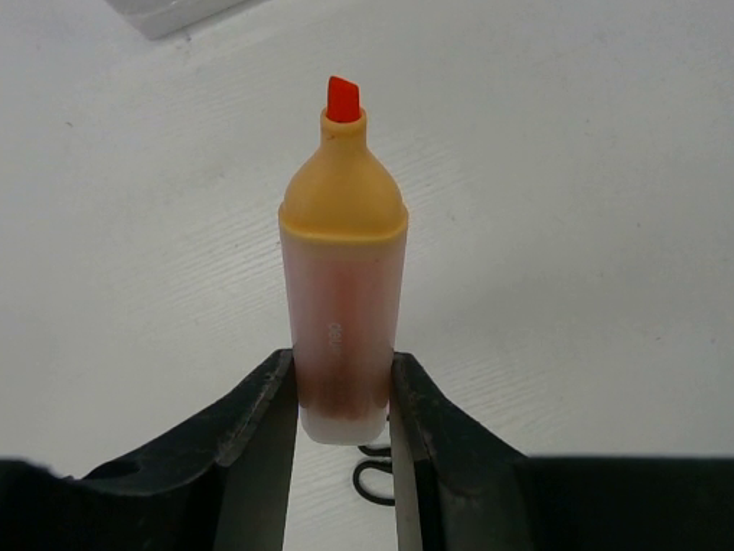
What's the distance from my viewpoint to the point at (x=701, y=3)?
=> Approximately 36.3 centimetres.
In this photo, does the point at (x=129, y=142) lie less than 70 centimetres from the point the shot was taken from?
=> yes
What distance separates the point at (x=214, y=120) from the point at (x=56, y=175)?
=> Around 11.1 centimetres, point to point.
